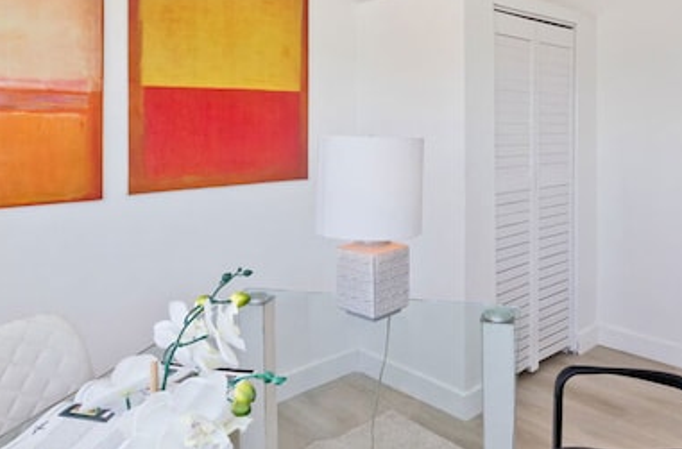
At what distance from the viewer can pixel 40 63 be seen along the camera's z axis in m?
2.25

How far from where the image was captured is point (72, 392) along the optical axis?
1672 mm

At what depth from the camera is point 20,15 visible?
86.6 inches

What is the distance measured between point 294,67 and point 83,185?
1066mm

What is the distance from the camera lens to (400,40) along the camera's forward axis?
9.58 ft

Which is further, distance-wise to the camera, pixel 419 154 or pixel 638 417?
pixel 638 417

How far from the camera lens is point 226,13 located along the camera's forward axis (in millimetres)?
2670

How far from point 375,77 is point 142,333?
1572 mm

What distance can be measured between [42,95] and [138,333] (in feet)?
3.20

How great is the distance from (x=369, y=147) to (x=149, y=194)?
3.62ft

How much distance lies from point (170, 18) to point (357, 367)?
60.9 inches

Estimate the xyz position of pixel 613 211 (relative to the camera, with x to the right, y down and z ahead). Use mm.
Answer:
(1570, -71, 3437)

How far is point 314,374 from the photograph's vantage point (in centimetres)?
228

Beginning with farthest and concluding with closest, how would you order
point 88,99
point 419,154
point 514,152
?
point 514,152
point 88,99
point 419,154

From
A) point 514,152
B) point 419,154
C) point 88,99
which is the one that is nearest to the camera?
point 419,154

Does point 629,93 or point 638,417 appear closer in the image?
point 638,417

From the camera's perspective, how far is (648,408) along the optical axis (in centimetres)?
272

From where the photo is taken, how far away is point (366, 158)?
1862 millimetres

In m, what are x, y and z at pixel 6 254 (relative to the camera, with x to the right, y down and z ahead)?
(-1.13, 0.10, 2.26)

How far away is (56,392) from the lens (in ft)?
5.41

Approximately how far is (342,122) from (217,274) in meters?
0.96

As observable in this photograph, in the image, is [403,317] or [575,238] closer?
[403,317]

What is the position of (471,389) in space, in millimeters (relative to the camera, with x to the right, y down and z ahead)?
(414, 516, 1946)
